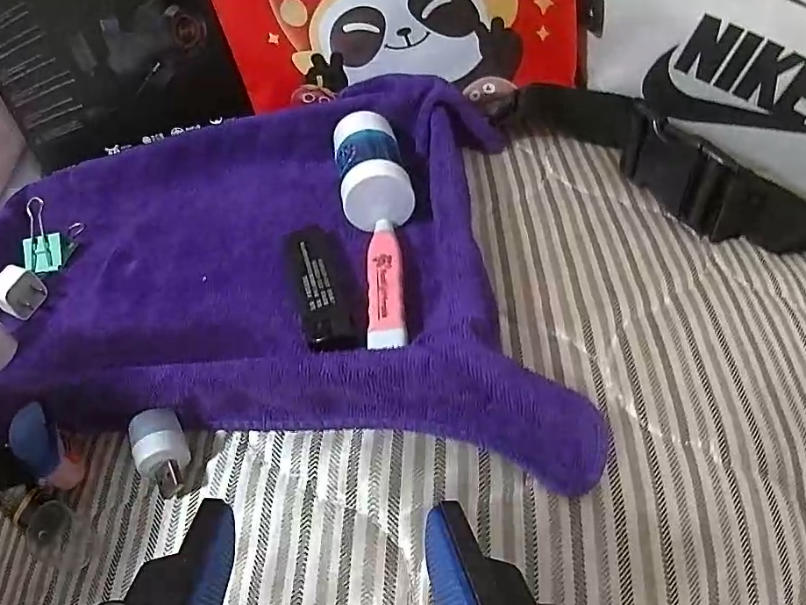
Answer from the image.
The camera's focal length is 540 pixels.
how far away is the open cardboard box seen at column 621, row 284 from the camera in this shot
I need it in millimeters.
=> open cardboard box not visible
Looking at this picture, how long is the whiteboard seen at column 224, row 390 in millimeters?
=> no whiteboard visible
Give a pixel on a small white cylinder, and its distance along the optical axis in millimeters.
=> column 157, row 443, 201 mm
